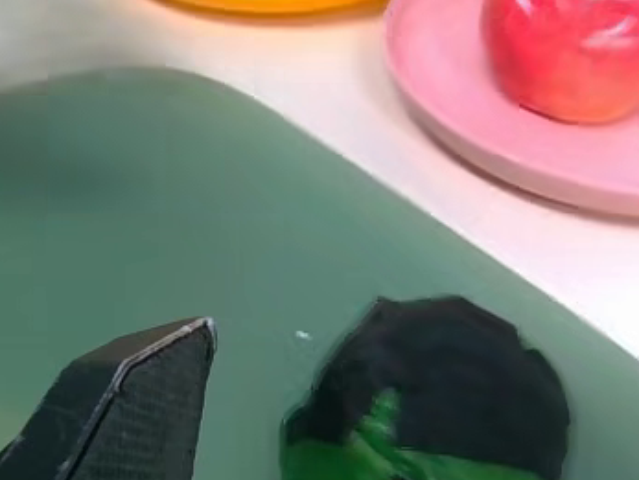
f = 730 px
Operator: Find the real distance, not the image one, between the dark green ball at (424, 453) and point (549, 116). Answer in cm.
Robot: Estimated: 18.9 centimeters.
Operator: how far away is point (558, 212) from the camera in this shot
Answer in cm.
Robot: Depth: 24.9 centimeters.
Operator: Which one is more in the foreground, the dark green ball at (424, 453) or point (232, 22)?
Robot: The nearer one is the dark green ball at (424, 453).
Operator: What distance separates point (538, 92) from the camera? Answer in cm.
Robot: It's 27.7 centimeters away.
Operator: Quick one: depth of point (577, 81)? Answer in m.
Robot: Looks like 0.268 meters.
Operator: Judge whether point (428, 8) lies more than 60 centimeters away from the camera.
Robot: no
